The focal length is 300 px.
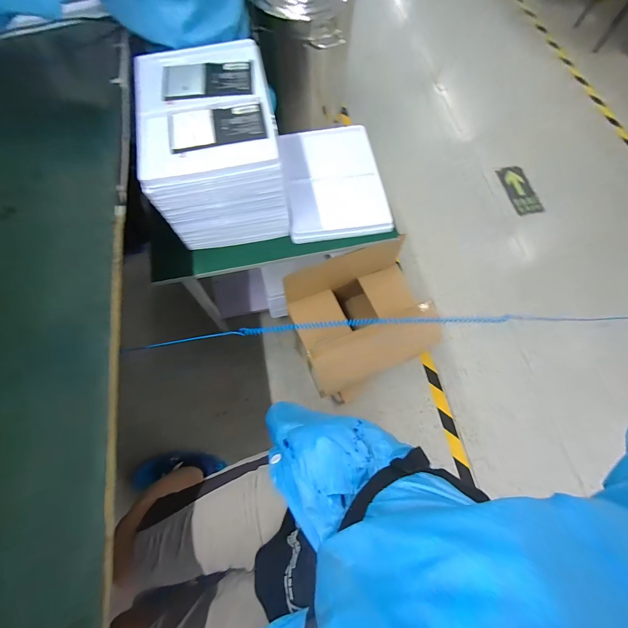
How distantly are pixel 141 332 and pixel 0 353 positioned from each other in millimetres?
382

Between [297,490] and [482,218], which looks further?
[482,218]

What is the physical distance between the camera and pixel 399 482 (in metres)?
0.374

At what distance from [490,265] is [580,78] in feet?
4.825

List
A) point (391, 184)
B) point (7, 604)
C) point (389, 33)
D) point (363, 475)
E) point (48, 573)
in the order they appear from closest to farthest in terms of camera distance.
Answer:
point (363, 475) < point (7, 604) < point (48, 573) < point (391, 184) < point (389, 33)

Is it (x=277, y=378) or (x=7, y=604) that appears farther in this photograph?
(x=277, y=378)

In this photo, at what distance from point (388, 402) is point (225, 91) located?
38.87 inches

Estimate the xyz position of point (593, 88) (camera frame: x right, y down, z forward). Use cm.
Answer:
(158.4, -128.2, 171.5)

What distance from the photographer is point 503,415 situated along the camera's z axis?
105.9 centimetres

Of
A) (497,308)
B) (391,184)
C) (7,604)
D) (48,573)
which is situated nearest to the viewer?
(7,604)

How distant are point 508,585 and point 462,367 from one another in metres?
1.053

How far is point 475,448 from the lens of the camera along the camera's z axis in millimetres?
1030

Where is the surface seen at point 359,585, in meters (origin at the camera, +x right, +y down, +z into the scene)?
(0.038, 0.230, 0.255)

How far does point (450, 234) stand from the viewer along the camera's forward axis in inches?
54.27

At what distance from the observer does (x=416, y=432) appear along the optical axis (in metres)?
1.038

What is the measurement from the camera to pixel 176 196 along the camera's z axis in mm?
563

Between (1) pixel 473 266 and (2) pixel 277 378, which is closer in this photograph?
(2) pixel 277 378

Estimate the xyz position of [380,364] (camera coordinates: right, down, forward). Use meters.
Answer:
(0.244, 0.186, 1.103)

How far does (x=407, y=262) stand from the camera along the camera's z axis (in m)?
1.315

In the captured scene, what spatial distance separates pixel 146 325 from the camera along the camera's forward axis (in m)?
1.065

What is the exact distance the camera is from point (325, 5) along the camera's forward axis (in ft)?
3.776

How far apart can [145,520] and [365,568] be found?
43.1 cm

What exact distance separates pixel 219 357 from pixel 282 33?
126.5 centimetres
